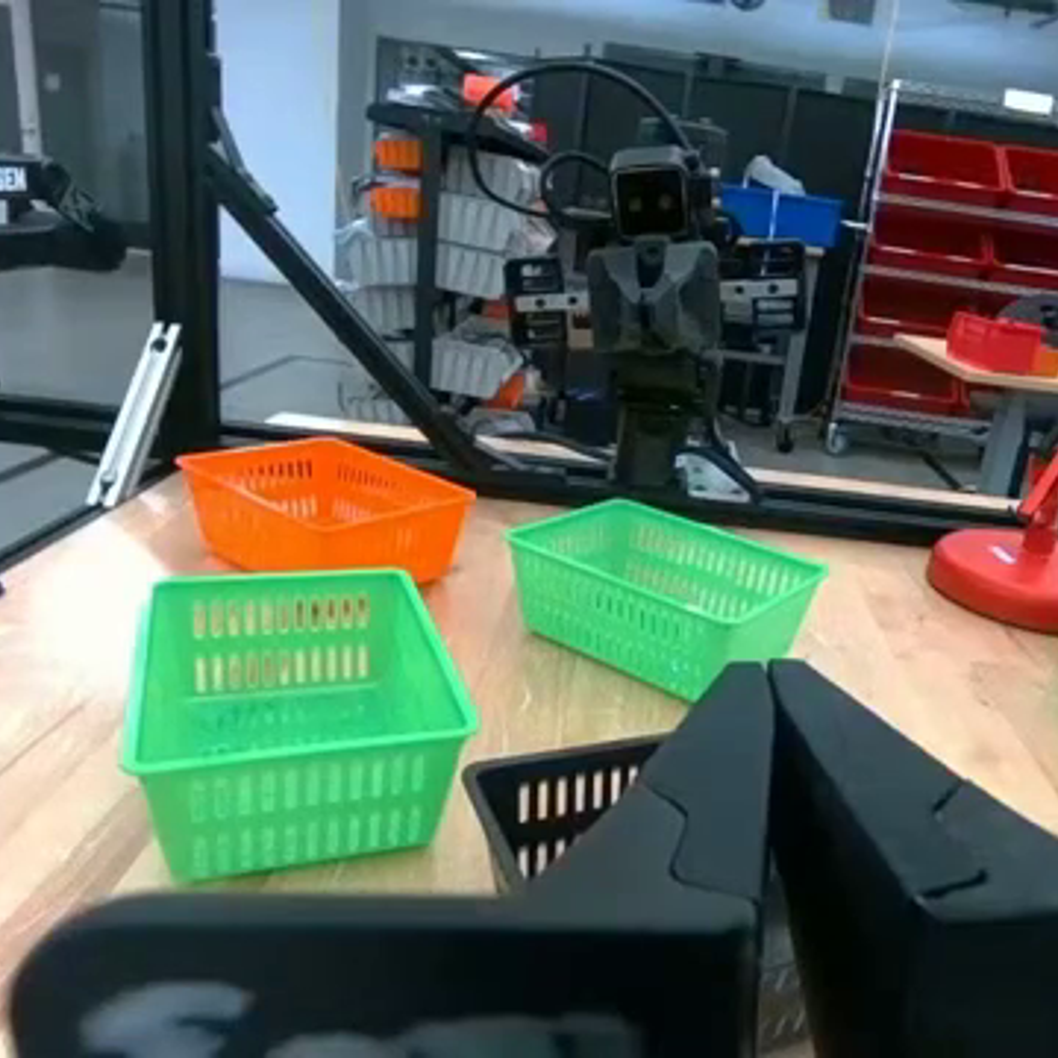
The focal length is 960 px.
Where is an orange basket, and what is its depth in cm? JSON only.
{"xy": [263, 509], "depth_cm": 51.3}
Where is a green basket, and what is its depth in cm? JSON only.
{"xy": [301, 715], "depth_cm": 41.8}
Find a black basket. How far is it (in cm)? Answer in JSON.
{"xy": [542, 794], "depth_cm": 32.1}
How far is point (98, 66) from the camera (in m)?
4.092
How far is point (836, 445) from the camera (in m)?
3.632
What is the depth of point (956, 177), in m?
3.432
